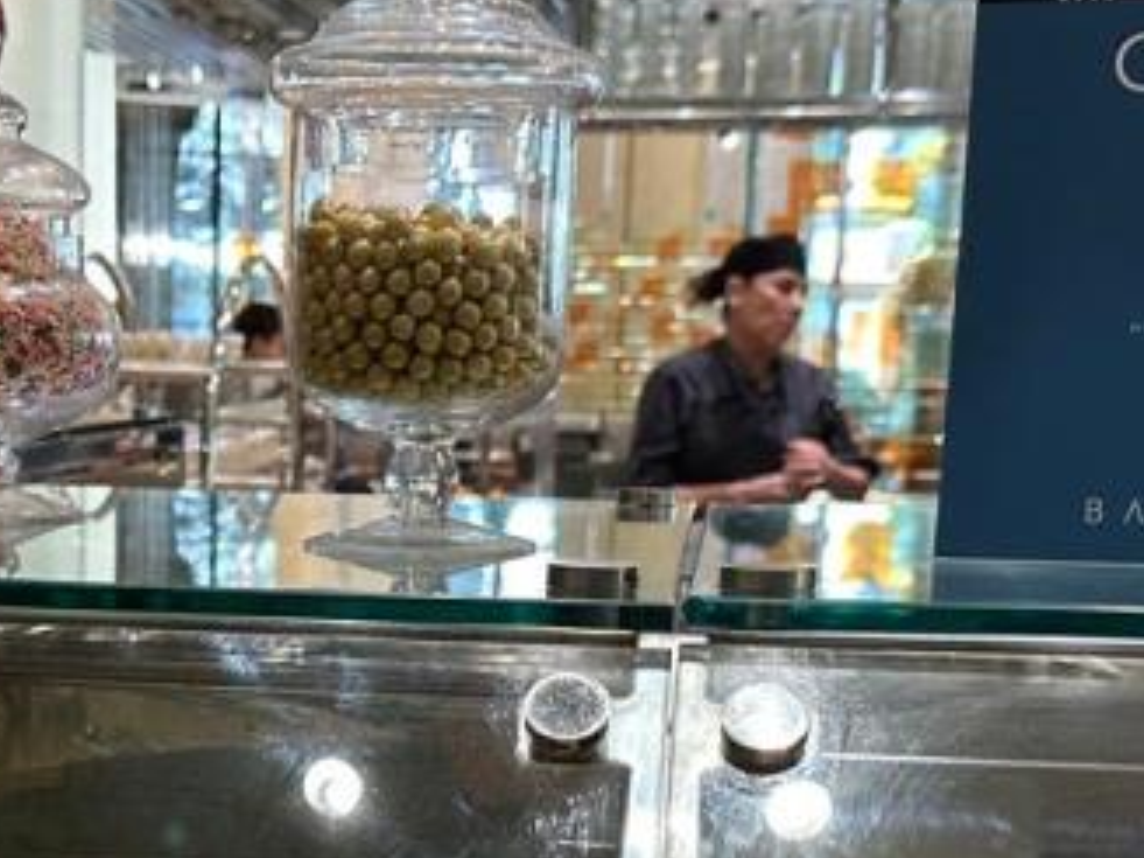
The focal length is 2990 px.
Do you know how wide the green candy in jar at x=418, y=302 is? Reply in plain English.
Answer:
It's about 0.4 feet across.
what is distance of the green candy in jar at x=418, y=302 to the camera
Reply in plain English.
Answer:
Close to 4.7 feet.
